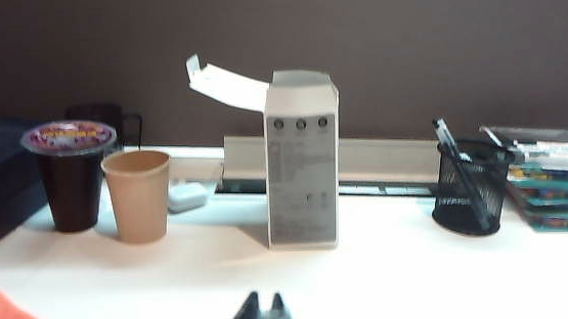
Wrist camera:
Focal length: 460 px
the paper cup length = 10.6 cm
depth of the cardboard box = 49.5 cm
